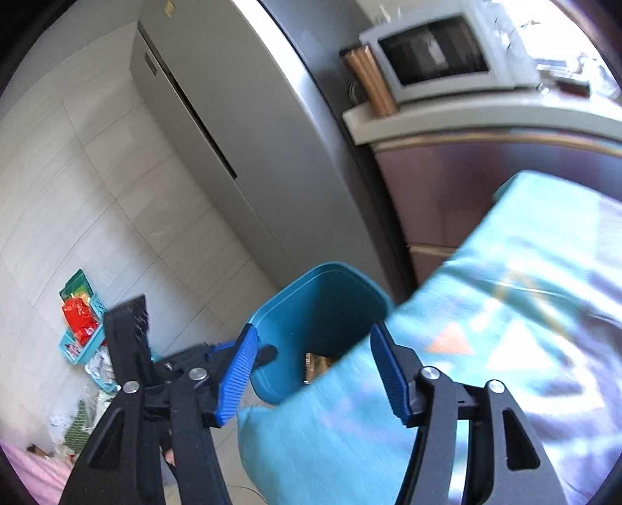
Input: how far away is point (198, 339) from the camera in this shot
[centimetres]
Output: 129.3 centimetres.
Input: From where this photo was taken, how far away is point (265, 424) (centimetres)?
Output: 16.6 centimetres.
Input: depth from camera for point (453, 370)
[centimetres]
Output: 12.9 centimetres.
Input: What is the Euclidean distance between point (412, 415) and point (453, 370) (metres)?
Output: 0.093 metres.
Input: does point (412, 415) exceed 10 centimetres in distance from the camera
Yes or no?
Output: No.
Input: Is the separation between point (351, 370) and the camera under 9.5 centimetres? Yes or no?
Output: No.
